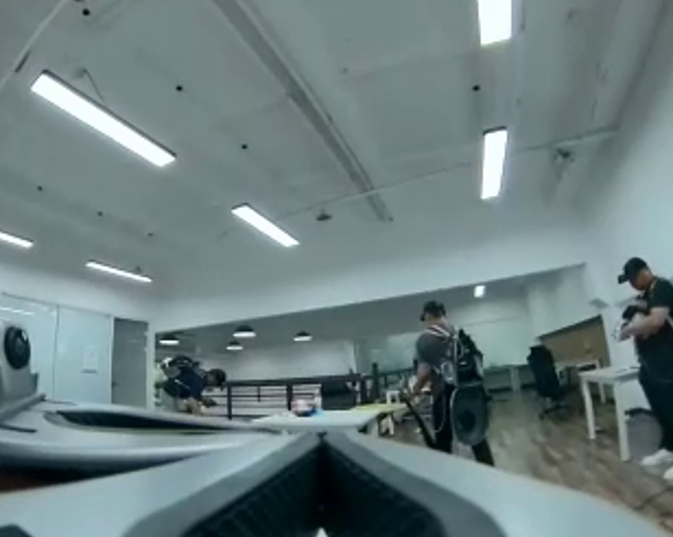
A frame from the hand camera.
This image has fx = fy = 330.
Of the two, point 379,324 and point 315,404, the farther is point 379,324.
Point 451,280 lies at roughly 14.7 ft from the camera.
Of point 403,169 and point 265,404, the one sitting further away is point 265,404.
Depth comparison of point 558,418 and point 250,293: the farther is point 250,293.
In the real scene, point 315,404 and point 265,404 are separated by 9.5 ft, point to point.
